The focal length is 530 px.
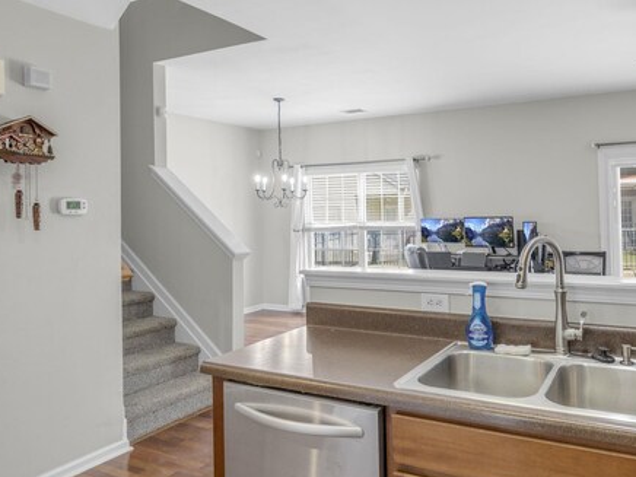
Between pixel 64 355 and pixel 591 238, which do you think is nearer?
pixel 64 355

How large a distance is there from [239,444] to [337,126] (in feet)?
18.7

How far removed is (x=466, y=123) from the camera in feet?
19.4

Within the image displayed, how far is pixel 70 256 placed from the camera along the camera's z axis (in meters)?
2.91

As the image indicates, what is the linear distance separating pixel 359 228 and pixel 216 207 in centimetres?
186

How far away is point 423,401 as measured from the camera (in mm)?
1316

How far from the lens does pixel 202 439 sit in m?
3.29

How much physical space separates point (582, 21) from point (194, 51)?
278 centimetres

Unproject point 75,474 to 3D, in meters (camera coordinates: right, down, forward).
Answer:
(-1.24, 1.22, 2.92)

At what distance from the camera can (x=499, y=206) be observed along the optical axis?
5.76m

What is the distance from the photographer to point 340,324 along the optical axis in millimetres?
2158

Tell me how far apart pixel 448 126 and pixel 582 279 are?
4.63 meters

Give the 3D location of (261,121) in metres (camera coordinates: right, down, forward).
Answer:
(-0.72, -1.53, 6.92)

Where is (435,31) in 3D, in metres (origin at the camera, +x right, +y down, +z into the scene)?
(0.79, -1.40, 3.43)

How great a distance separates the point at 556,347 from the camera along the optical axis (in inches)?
63.5

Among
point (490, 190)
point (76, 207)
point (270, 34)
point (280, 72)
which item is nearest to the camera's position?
point (76, 207)

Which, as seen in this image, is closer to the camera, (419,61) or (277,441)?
(277,441)

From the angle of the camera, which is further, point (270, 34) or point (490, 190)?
point (490, 190)

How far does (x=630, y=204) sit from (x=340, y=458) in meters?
4.94

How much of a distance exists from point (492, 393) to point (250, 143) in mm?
6234

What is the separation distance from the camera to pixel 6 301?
8.71ft

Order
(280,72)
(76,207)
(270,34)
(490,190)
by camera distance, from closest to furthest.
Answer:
(76,207) < (270,34) < (280,72) < (490,190)

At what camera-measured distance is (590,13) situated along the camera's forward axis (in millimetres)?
3034
